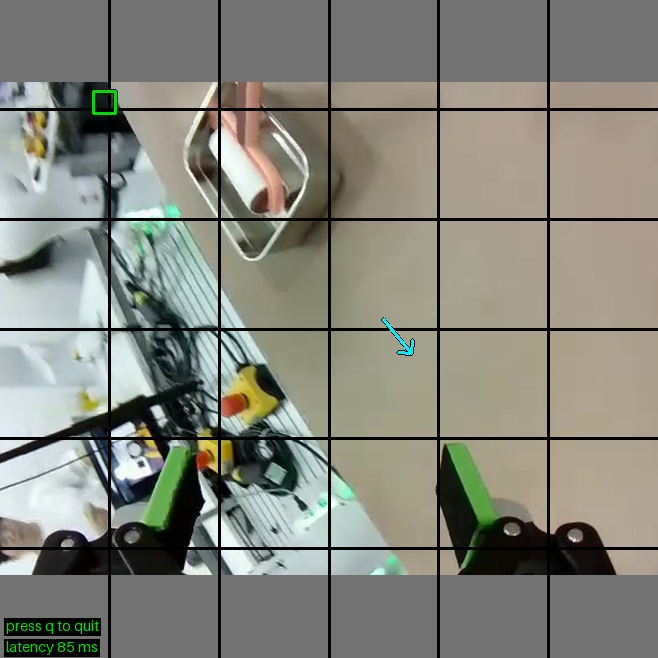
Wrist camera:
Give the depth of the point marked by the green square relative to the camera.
156.3 cm.
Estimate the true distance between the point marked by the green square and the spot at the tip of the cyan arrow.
190.4 cm.
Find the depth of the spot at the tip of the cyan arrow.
38.0 cm.
